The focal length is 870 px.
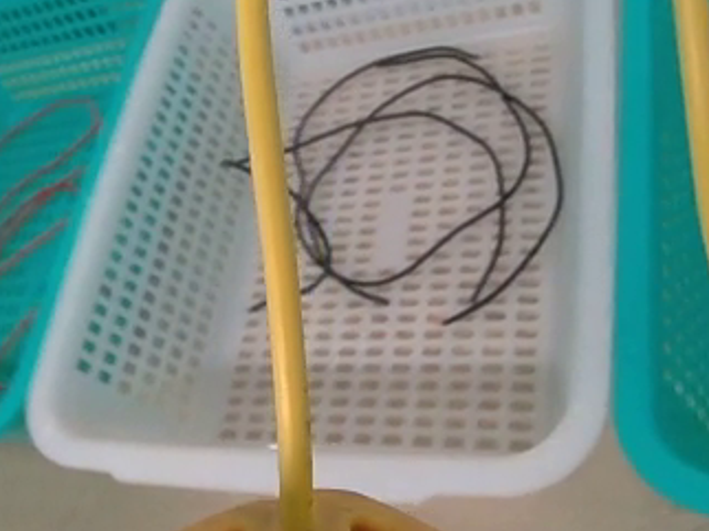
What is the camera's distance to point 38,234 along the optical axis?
2.036 feet

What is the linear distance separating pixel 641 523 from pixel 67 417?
262 mm

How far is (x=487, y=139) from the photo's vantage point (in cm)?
50.7

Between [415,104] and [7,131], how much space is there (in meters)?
0.364

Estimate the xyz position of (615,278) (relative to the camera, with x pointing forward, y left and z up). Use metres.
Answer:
(0.329, -0.096, -0.005)

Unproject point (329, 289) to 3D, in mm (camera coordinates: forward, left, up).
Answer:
(498, 15, -13)

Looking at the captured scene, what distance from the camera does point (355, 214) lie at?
1.695 ft

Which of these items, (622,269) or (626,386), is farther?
(622,269)

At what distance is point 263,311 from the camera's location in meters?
0.507

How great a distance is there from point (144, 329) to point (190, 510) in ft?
0.330

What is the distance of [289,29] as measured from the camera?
58.1cm

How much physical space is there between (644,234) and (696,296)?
58 mm

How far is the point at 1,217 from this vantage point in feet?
2.124

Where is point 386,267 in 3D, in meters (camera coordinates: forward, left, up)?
(0.490, -0.017, -0.001)

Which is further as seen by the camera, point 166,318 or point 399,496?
point 166,318

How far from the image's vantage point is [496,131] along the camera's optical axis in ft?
1.667

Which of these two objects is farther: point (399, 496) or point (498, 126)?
point (498, 126)

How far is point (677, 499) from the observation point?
0.937 ft

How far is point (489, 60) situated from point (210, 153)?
0.596 ft

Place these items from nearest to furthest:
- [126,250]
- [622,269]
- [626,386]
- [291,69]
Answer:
[626,386] < [622,269] < [126,250] < [291,69]

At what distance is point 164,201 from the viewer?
19.31 inches

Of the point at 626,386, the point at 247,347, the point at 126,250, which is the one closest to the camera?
the point at 626,386

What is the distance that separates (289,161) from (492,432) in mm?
228
